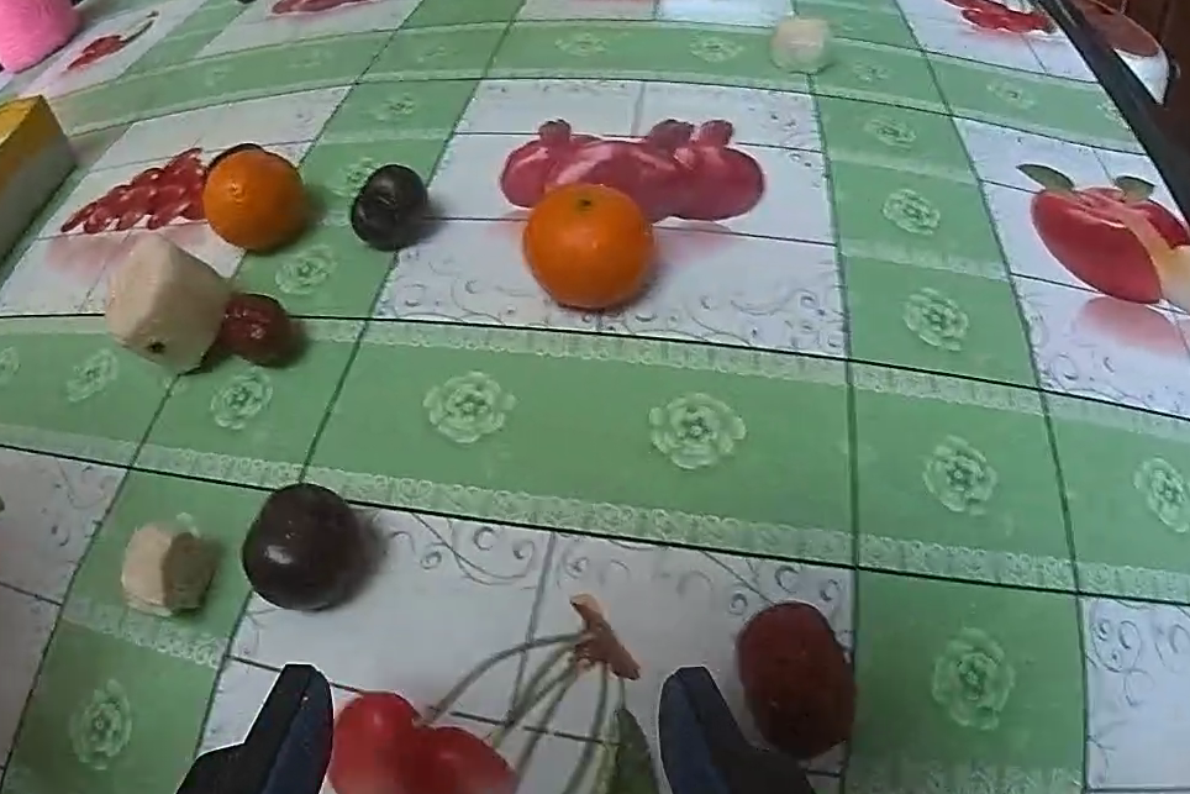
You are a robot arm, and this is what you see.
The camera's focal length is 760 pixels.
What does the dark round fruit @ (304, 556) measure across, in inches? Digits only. 1.0
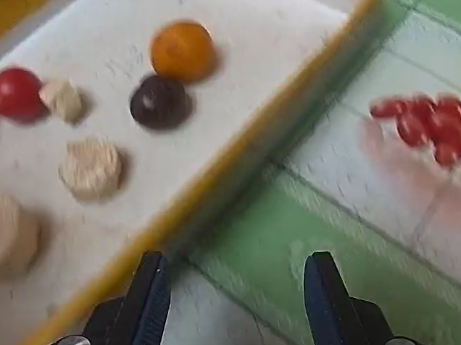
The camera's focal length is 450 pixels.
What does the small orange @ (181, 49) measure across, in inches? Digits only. 1.3
